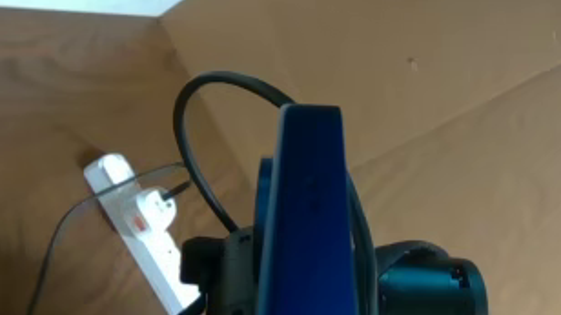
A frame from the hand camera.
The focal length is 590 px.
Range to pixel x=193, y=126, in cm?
99.5 centimeters
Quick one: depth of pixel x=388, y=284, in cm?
26.6 centimeters
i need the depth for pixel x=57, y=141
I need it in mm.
665 millimeters
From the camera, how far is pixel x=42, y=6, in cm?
76.0 centimeters
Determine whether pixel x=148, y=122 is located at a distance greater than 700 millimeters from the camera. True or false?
true
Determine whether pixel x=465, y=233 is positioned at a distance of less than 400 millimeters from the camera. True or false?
false
